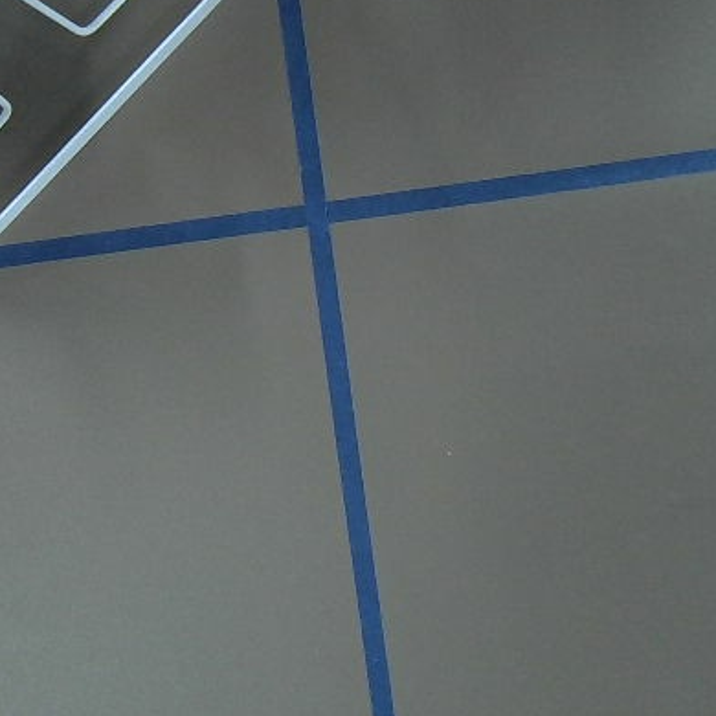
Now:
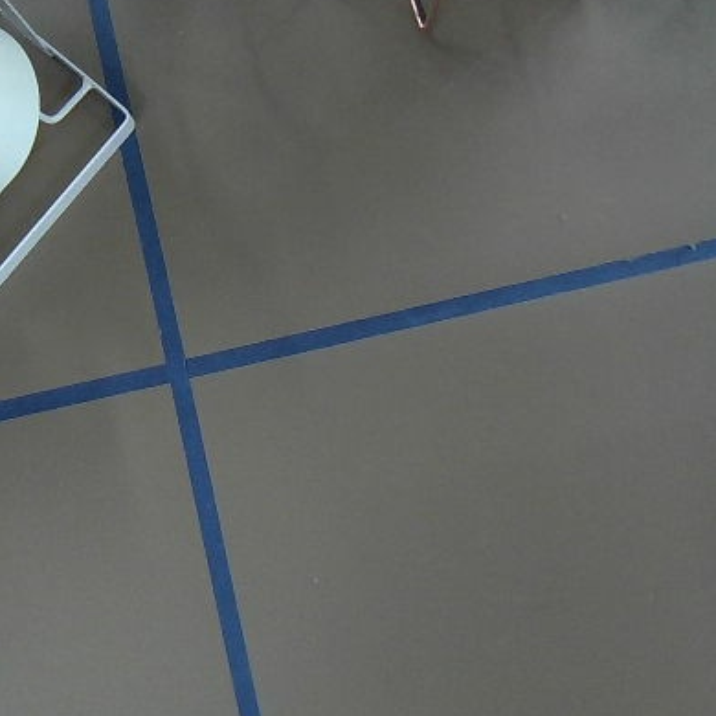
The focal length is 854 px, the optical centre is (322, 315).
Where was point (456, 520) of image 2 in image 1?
[607, 404]
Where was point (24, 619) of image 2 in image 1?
[133, 465]
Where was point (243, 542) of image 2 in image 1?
[373, 406]
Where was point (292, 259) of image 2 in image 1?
[456, 99]
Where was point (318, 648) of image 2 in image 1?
[443, 525]
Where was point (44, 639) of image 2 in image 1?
[153, 487]
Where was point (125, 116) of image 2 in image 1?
out of view
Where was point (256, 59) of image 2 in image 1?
out of view
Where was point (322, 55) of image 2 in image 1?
out of view
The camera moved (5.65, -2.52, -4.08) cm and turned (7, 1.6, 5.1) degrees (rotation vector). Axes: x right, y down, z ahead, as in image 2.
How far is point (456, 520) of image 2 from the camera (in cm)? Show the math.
Same point in image 1: (607, 404)
Lens distortion: small
Corrected for the turn = (607, 404) rotated by (-7, -1.6, -5.1) degrees = (597, 485)
Parallax in x = 597 − 456 = 141 px
Pixels from centre = 597 − 322 = 275 px
Depth = (focal length × move right − pixels from centre × move ahead) ÷ parallax = (854 × 5.65 − 275 × (-4.08)) ÷ 141 = (4825.1 − (-1122)) ÷ 141 = 5947.1 ÷ 141 = 42.2 cm
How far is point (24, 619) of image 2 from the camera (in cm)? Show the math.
Same point in image 1: (133, 465)
Lens distortion: small
Corrected for the turn = (133, 465) rotated by (-7, -1.6, -5.1) degrees = (121, 595)
Parallax in x = 121 − 24 = 97 px
Pixels from centre = 121 − 322 = -201 px
Depth = (focal length × move right − pixels from centre × move ahead) ÷ parallax = (854 × 5.65 − (-201) × (-4.08)) ÷ 97 = (4825.1 − 820.08) ÷ 97 = 4005.02 ÷ 97 = 41.3 cm
